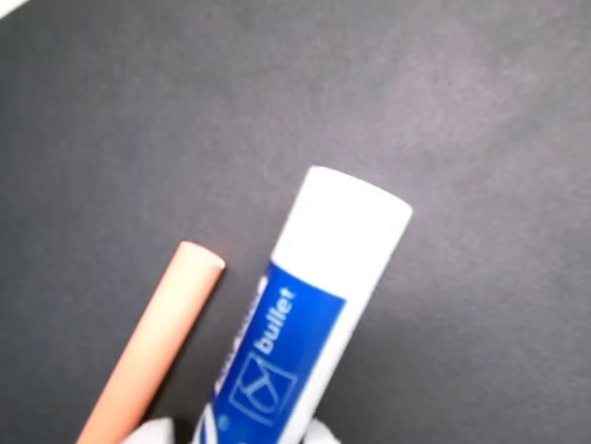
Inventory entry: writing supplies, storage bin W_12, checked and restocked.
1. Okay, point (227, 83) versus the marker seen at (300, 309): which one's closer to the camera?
marker seen at (300, 309)
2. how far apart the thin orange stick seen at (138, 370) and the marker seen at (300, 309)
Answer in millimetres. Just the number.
42
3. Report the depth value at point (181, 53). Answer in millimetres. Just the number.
86
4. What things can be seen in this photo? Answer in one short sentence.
A white tube with a blue label, a thin orange stick and the tips of a gripper are seen over a dark surface.
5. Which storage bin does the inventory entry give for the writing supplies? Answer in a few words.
Storage bin W_12
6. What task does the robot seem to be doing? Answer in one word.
Grasping
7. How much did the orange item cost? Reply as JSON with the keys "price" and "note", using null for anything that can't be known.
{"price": null, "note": "The price can't be told from the photo."}
